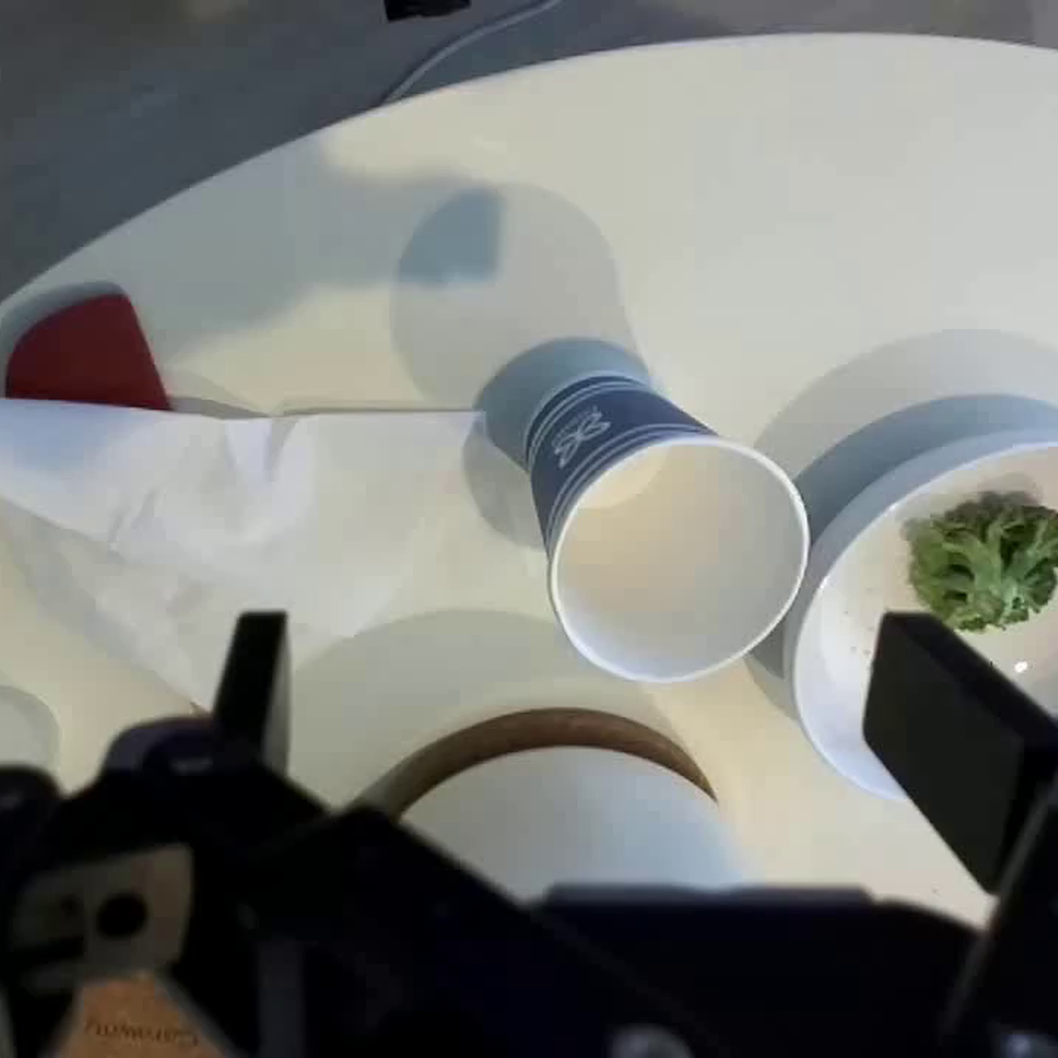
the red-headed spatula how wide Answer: 5.0 centimeters
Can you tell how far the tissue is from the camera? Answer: 45.5 centimeters
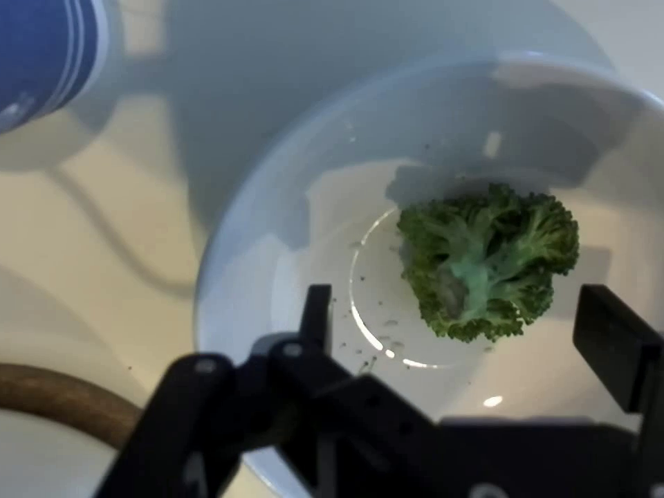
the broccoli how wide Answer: 6.3 centimeters
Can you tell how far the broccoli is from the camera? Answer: 16.8 centimeters
